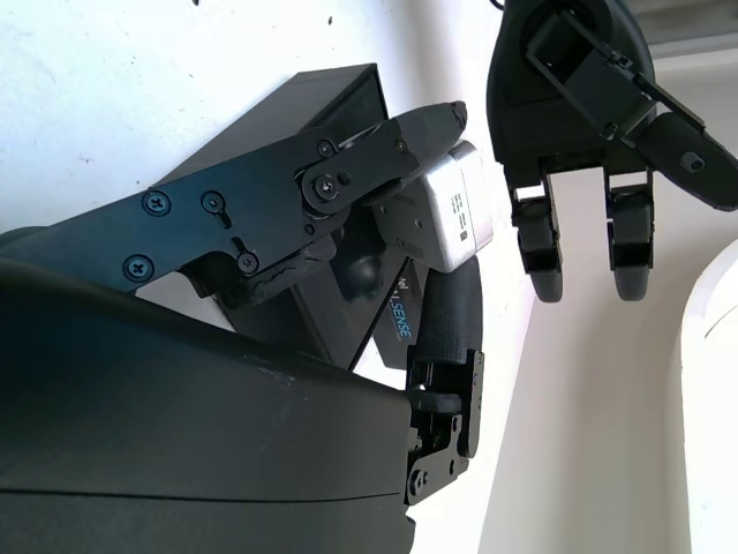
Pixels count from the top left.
What depth would a depth sensor at the camera report for the spot at pixel 256,532, in cm? Digits only.
=> 6.7
Is the camera closer to the spot at pixel 634,121 than to the spot at pixel 572,321?
=> yes
Need to know the nearer one: the spot at pixel 477,58 or the spot at pixel 105,419.
=> spot at pixel 105,419
How do the spot at pixel 219,268 and the spot at pixel 703,531 compare, which is closer to the camera?
=> spot at pixel 219,268
